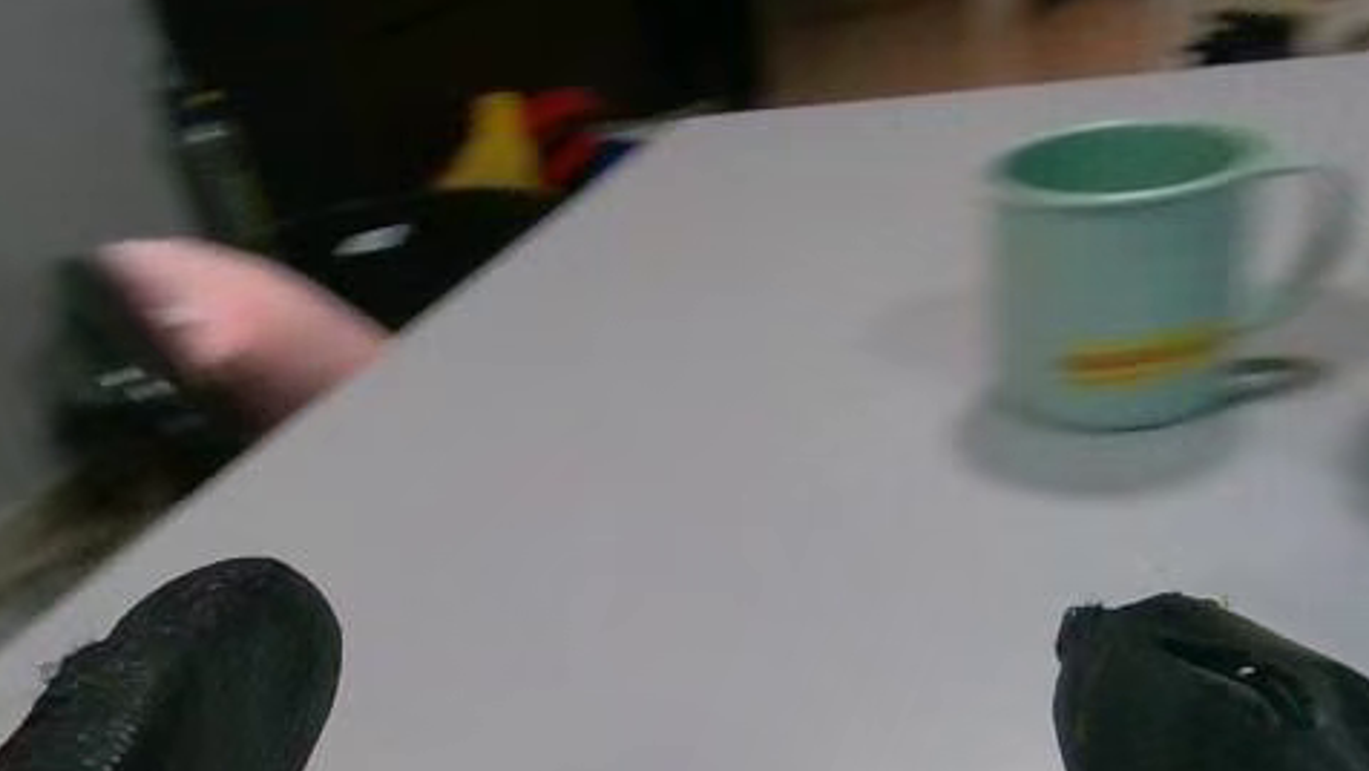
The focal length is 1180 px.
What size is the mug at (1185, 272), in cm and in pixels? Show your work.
Real span: about 11.2 cm
Edge pixels: (997, 280), (1333, 266)
Span in the image = sqrt((1333 - 997)^2 + (280 - 266)^2) = 336 px
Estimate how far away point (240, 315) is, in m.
0.852
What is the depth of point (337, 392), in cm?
54.6
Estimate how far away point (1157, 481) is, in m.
0.348
